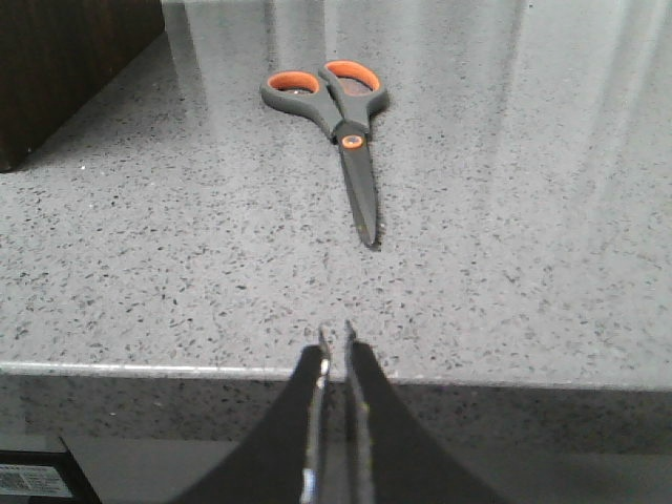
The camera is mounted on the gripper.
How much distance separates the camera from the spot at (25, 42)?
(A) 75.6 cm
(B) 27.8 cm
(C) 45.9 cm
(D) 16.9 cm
B
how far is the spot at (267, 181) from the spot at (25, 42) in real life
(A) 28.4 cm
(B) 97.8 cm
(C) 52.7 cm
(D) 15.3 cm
D
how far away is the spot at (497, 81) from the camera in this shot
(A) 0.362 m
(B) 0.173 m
A
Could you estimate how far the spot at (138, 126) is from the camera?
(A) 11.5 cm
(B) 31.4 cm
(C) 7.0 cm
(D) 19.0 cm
B
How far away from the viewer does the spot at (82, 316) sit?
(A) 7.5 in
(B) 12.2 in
A
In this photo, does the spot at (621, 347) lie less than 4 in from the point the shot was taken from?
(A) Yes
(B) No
B
